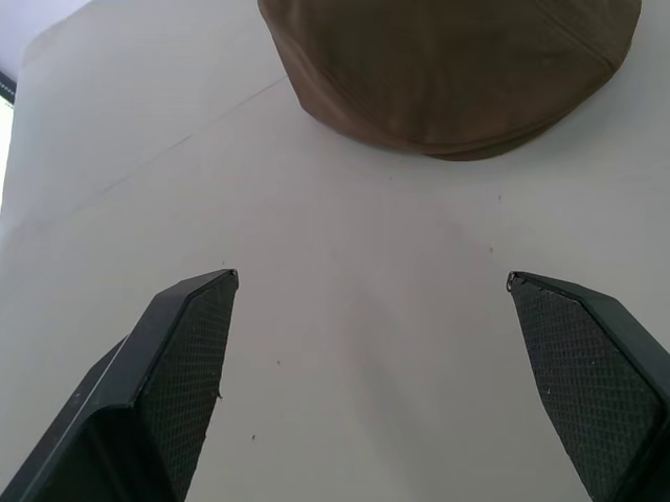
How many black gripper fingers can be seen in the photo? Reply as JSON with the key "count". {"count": 2}
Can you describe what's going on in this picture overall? The view looks down at a pale, mostly bare surface with a few small dark specks on it. Something brown with a smooth, leathery look and curved, seamed edges lies at the top, partly cut off by the frame. Black gripper parts with textured inner pads reach in from the lower left and lower right.
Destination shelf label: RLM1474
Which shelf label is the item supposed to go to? It should go to the shelf labelled RLM1474.
I want the one farther from the camera, the cap seen at (450, 63) or pixel (52, 26). Pixel (52, 26)
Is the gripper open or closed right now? The gripper is open.
